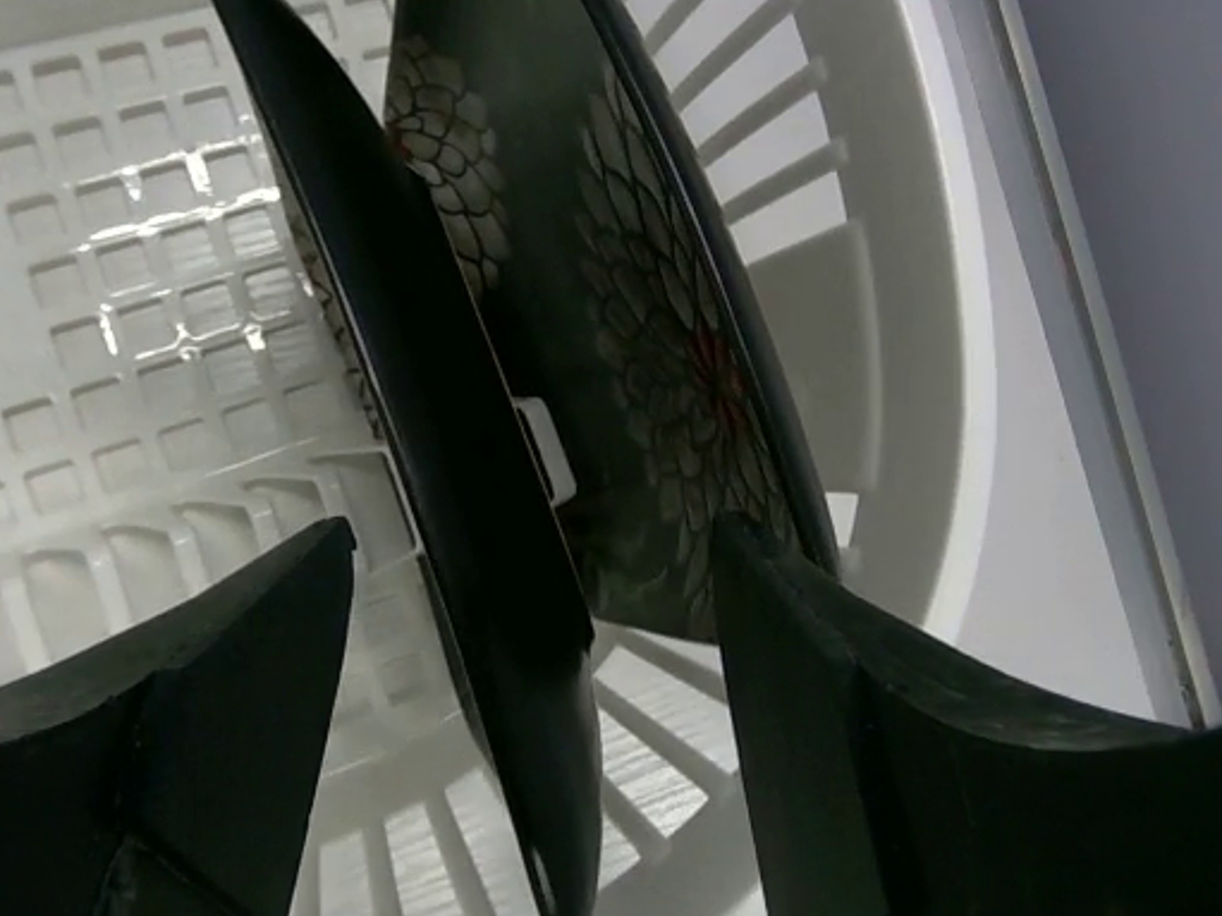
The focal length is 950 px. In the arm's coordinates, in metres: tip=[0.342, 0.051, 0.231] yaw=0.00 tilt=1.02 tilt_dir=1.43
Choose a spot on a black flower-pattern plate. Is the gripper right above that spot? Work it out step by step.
Black flower-pattern plate: pixel (508, 603)
Where the gripper would land: (516, 536)
Error right in the image ≈ -0.002 m
Error up in the image ≈ -0.011 m
Image right, in the arm's axes = (cos(yaw), sin(yaw)) = (cos(0.00), sin(0.00)) = (1.000, 0.000)
Image up, in the arm's axes = (-sin(yaw), cos(yaw)) = (0.000, 1.000)
Move = error right × image right + error up × image up = -0.002 × (1.000, 0.000) + (-0.011) × (0.000, 1.000) = (-0.002, -0.011) m
Target = tip + move = (0.342, 0.051) + (-0.002, -0.011) = (0.340, 0.040) m
Length of the move = √((-0.002)² + (-0.011)²) = 0.011 m
Lined up (within 0.02 m)? 0.011 < 0.02, so yes
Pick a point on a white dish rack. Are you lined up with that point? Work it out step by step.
White dish rack: pixel (72, 400)
Where the gripper would land: (516, 536)
Error right in the image ≈ -0.121 m
Error up in the image ≈ 0.047 m
Image right, in the arm's axes = (cos(yaw), sin(yaw)) = (cos(0.00), sin(0.00)) = (1.000, 0.000)
Image up, in the arm's axes = (-sin(yaw), cos(yaw)) = (0.000, 1.000)
Move = error right × image right + error up × image up = -0.121 × (1.000, 0.000) + 0.047 × (0.000, 1.000) = (-0.121, 0.047) m
Target = tip + move = (0.342, 0.051) + (-0.121, 0.047) = (0.221, 0.098) m
Length of the move = √((-0.121)² + 0.047²) = 0.130 m
Lined up (within 0.02 m)? 0.130 ≥ 0.02, so no
